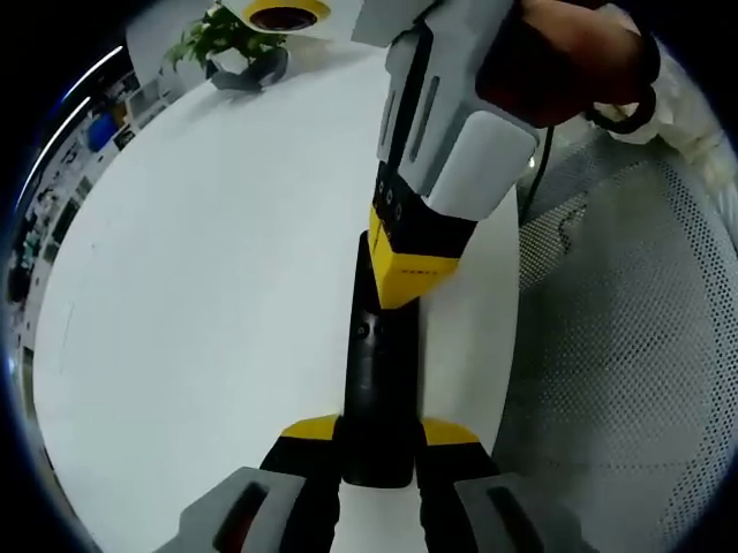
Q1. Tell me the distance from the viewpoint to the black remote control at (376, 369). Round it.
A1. 12 cm

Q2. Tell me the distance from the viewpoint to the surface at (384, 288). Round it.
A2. 10 cm

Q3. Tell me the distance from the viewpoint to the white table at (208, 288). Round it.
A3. 15 cm

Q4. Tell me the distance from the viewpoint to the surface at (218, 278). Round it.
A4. 16 cm

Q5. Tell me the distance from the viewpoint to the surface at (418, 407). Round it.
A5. 13 cm

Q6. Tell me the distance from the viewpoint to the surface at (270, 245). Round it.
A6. 17 cm

